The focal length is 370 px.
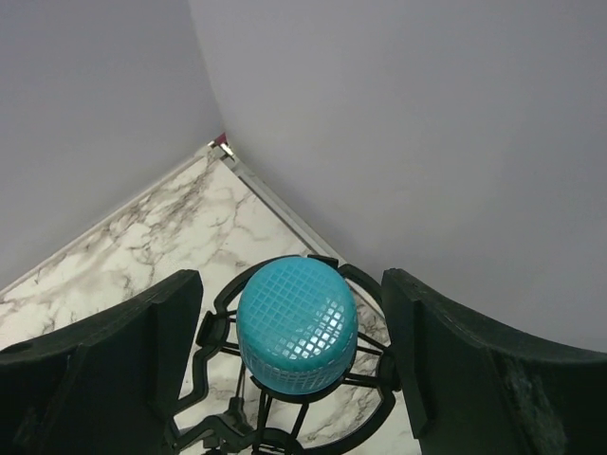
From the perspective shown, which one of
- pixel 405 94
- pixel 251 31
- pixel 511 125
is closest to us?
pixel 511 125

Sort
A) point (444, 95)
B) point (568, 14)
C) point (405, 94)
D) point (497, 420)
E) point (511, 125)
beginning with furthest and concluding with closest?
1. point (405, 94)
2. point (444, 95)
3. point (511, 125)
4. point (568, 14)
5. point (497, 420)

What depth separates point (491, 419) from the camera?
6.4 centimetres

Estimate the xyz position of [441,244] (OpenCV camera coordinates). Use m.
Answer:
(0.127, 0.014, 0.350)

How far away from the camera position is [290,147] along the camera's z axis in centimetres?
46.0

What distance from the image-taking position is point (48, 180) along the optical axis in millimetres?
441

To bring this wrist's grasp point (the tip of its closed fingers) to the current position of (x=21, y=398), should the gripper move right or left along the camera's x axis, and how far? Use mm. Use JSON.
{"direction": "left", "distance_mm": 37}

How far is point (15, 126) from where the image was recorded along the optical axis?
373 mm

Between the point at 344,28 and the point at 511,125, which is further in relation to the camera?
the point at 344,28

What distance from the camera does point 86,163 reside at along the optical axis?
46.2 centimetres

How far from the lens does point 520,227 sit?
0.264 meters

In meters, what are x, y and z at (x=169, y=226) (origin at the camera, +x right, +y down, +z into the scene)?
(-0.197, -0.005, 0.535)

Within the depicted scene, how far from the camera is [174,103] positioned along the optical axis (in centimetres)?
49.8

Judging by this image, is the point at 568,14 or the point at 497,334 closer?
the point at 497,334

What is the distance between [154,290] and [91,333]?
0.033 m

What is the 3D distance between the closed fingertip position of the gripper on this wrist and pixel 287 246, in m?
0.377

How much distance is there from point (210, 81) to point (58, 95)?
0.193 meters

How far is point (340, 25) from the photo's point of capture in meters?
0.270

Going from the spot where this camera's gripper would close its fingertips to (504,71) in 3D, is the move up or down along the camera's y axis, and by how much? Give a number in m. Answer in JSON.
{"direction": "up", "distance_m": 0.106}

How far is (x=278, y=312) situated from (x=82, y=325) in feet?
0.167

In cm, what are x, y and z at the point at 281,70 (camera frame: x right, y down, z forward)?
(-2.4, -15.6, 36.5)

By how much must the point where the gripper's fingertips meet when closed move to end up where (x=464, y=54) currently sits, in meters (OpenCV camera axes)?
(0.098, -0.121, 0.065)

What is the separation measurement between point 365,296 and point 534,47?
364mm

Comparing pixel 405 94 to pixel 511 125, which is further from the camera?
pixel 405 94

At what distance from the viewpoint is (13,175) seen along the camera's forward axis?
40.6 centimetres

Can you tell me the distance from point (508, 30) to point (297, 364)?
0.193 metres

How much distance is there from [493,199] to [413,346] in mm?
198
